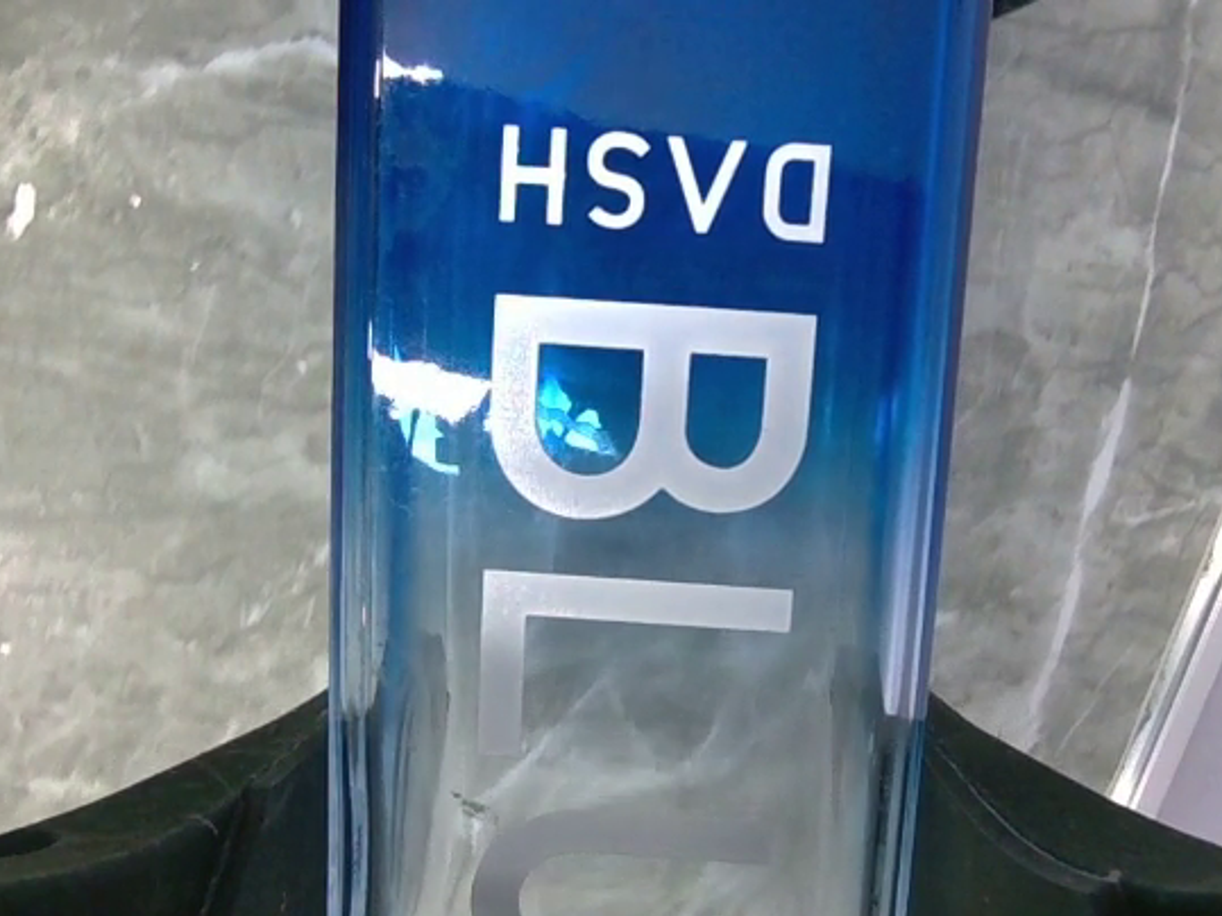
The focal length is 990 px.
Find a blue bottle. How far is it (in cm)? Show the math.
Position in the image: (656, 182)
Edge pixels: (337, 541), (937, 546)
Size in pixels = √((937 − 337)² + (546 − 541)²) = 600 px
Real size ≈ 5.8 cm
Depth = focal length × real size ÷ size in pixels = 990 × 5.8 ÷ 600 = 9.6 cm
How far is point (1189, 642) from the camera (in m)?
0.251
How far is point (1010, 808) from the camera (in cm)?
8.2
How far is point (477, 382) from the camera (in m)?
0.090
